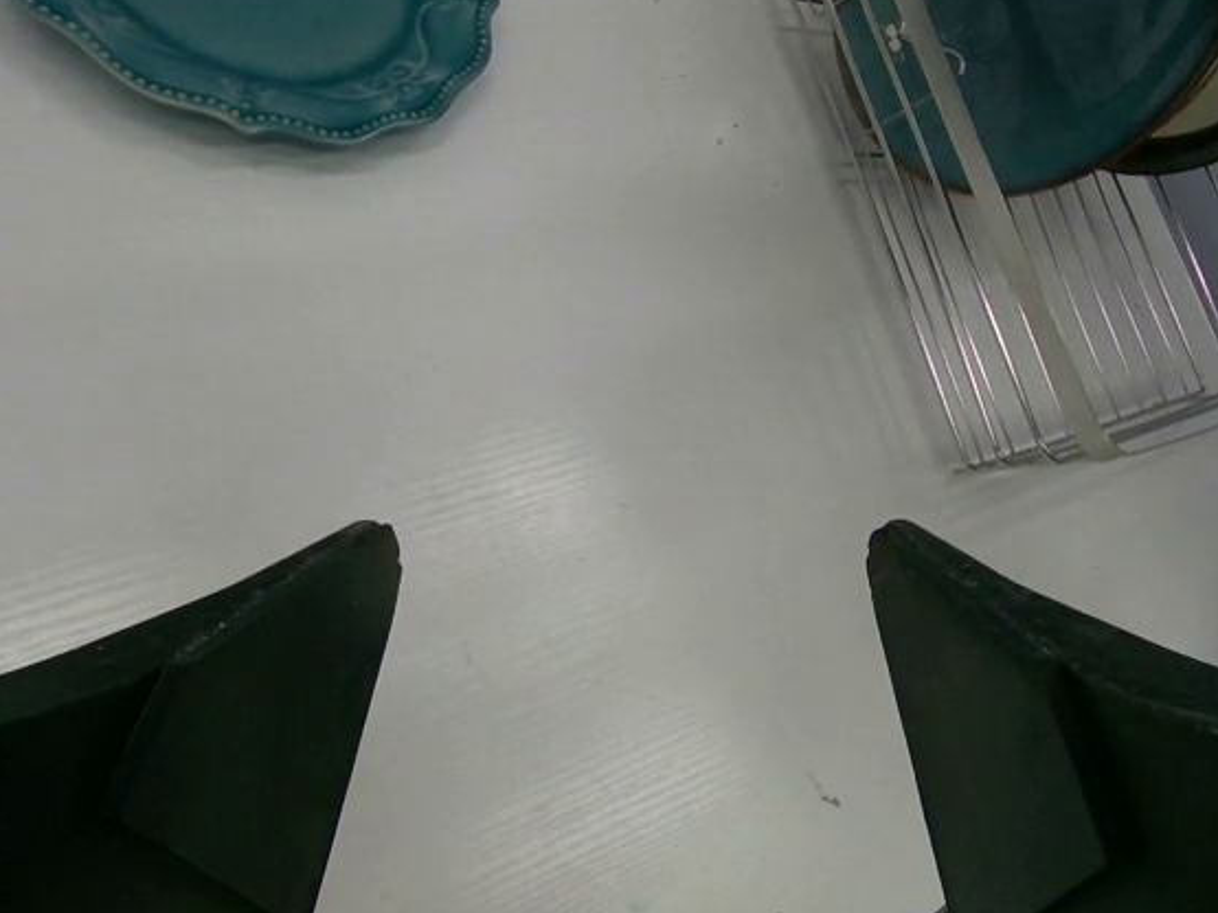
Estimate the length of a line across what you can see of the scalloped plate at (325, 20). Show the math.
Real span ≈ 17.3 cm
Edge pixels: (44, 20), (490, 20)
Apparent span = 490 − 44 = 446 px
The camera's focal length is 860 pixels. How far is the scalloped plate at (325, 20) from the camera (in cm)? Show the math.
Depth = focal length × real span / apparent span = 860 × 17.3 / 446 = 33.4 cm
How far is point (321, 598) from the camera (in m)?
0.119
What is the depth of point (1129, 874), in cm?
6.8
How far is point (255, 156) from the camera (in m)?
0.344
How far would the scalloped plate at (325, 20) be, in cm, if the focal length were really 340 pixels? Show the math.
Depth = focal length × real span / apparent span = 340 × 17.3 / 446 = 13.2 cm
